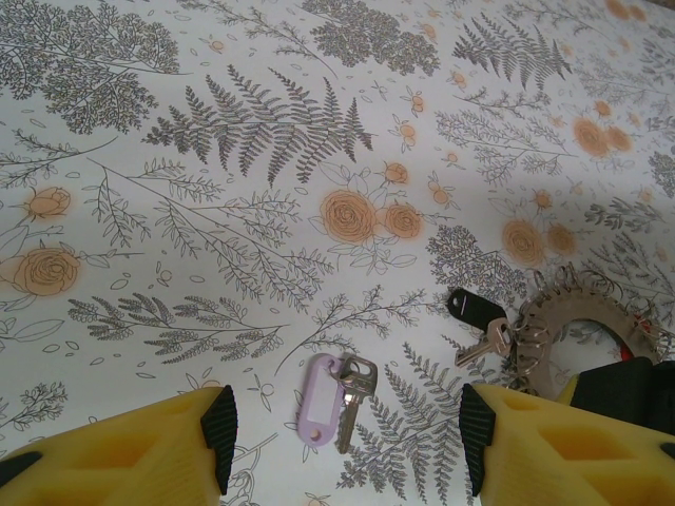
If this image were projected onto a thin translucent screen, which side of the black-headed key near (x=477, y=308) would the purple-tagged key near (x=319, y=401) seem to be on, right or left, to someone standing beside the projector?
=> left
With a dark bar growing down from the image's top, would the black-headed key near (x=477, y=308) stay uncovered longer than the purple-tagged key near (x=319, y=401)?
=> no
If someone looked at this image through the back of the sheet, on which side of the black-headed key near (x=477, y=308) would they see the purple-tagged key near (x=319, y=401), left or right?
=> right
